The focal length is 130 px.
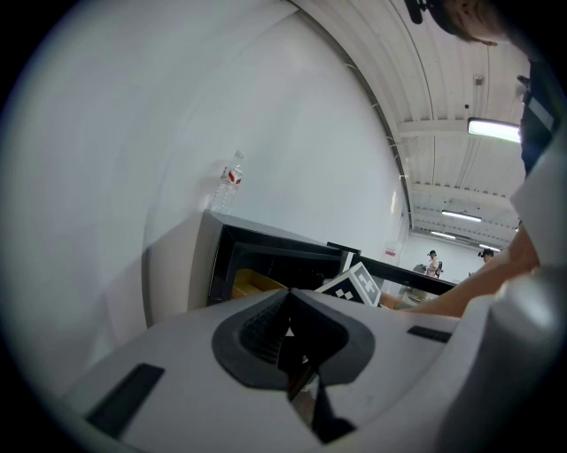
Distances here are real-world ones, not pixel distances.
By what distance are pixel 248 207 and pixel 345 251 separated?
1.328ft

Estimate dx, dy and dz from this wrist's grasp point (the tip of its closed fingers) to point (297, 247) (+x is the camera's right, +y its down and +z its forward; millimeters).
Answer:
(15, -10, 144)

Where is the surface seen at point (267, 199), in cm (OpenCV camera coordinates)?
(-8.0, -11.4, 58.7)

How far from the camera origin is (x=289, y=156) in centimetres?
61.3

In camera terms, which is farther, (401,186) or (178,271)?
(401,186)

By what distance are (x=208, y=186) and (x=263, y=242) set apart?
376 mm

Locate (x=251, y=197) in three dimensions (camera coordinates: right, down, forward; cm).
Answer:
(-14.1, -11.4, 54.2)

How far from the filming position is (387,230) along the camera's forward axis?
2.024 meters

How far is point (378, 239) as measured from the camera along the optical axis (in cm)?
176.5

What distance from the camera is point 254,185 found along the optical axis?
0.541m

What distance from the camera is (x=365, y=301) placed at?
146mm

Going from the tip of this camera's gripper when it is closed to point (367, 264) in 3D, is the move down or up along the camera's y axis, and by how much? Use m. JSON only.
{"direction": "down", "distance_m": 0.057}

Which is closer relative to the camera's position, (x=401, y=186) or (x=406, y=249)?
(x=401, y=186)

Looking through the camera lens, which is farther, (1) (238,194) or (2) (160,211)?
(1) (238,194)

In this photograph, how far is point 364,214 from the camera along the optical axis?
4.119ft

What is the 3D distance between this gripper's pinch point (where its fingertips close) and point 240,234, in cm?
10.7

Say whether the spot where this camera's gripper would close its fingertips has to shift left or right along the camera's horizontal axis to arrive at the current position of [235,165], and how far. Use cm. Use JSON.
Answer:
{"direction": "left", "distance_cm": 17.5}

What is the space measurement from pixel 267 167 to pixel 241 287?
485 millimetres

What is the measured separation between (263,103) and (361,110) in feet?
3.896

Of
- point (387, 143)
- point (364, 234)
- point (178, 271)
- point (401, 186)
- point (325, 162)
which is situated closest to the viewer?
point (178, 271)

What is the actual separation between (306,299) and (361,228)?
141.6 centimetres

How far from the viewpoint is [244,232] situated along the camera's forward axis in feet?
0.605

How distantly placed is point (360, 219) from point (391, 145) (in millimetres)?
1604

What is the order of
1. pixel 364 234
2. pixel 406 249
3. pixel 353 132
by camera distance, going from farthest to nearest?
pixel 406 249, pixel 364 234, pixel 353 132

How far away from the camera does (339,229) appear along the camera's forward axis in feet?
3.283

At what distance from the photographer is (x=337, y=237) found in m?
1.003

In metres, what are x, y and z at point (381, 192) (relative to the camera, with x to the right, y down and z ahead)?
(1.266, -0.429, 1.513)
